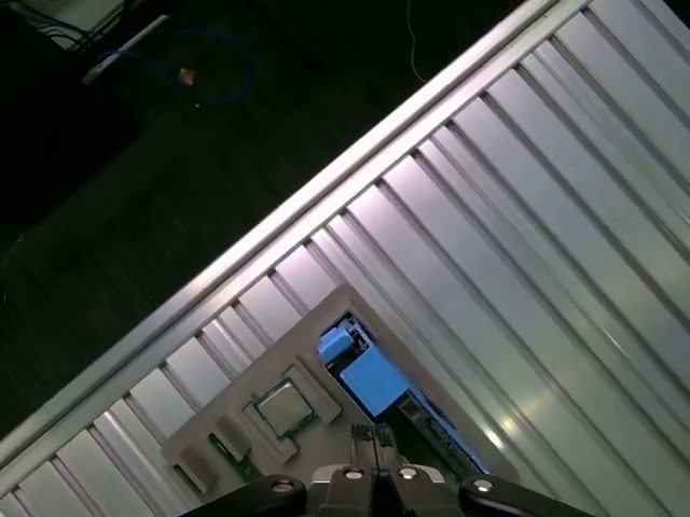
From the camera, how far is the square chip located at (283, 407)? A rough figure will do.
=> Approx. 33 cm
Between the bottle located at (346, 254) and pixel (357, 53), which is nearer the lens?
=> I don't see any bottle in this image.
